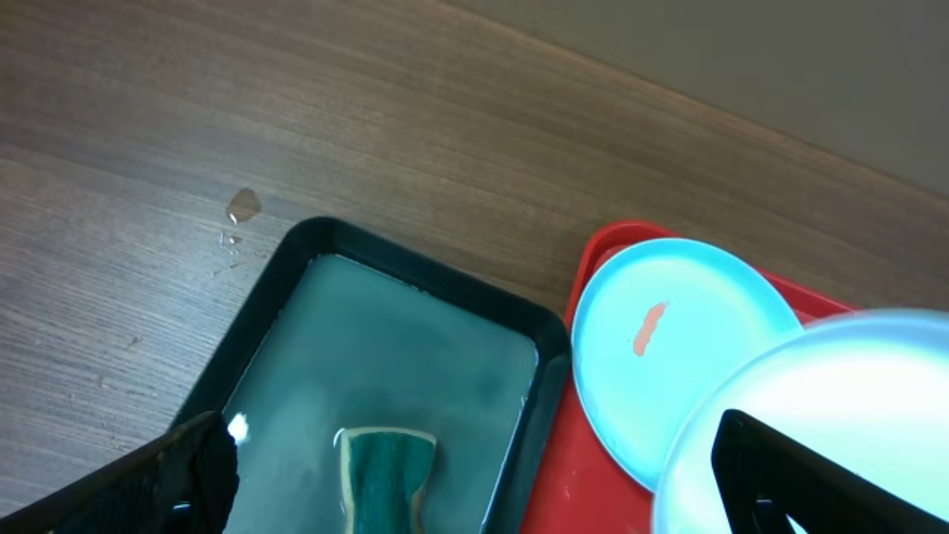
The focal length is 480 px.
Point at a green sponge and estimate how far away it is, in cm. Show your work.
Position in the image: (387, 453)
Opposite edges: (343, 480), (424, 480)
Span in the image = 424 − 343 = 81 px
True span ≈ 4.5 cm
Distance from the camera = focal length × true span / span in the image = 480 × 4.5 / 81 = 26.7 cm
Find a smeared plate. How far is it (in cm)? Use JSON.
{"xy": [684, 313], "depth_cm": 35.7}
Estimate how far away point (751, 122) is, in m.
0.451
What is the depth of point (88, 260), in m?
0.299
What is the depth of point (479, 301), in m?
0.318
